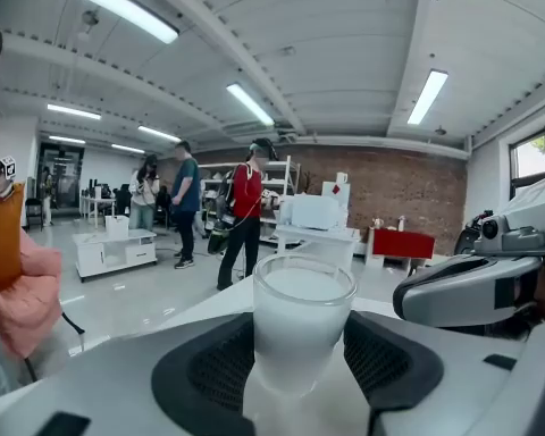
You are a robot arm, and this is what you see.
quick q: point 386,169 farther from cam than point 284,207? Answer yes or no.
Yes
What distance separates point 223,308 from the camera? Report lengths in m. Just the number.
0.26
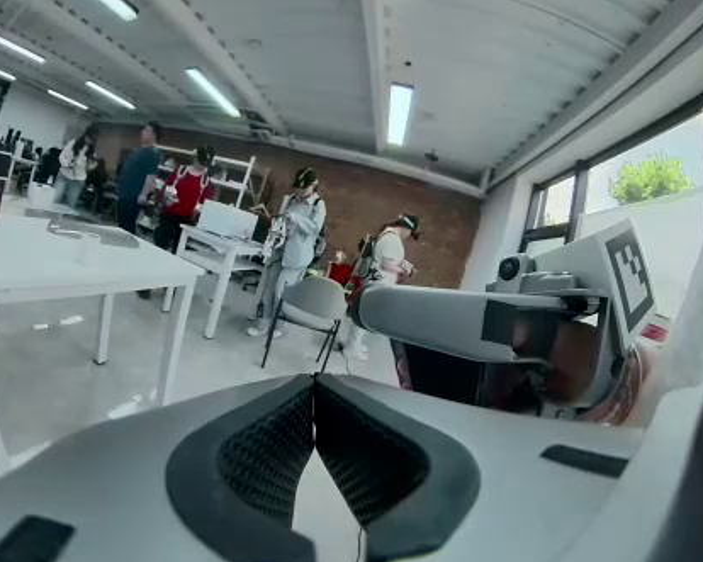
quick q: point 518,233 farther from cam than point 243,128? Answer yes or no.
No
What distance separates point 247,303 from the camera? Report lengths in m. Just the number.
3.03
